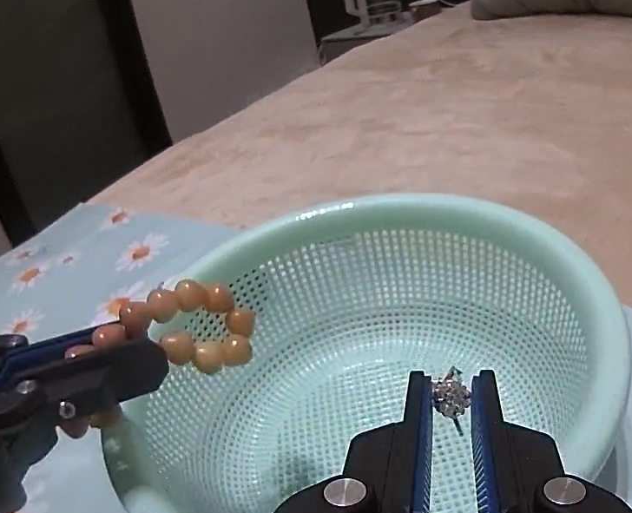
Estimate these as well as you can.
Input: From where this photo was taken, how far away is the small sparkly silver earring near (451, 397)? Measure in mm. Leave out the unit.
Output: 125
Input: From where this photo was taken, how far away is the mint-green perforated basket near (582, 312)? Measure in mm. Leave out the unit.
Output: 185
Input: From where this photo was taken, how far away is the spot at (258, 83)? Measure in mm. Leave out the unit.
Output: 2109
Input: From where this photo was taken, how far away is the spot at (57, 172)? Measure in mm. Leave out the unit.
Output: 1619
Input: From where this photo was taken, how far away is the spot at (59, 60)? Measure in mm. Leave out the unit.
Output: 1536
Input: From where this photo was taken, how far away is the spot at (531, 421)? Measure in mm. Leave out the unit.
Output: 219
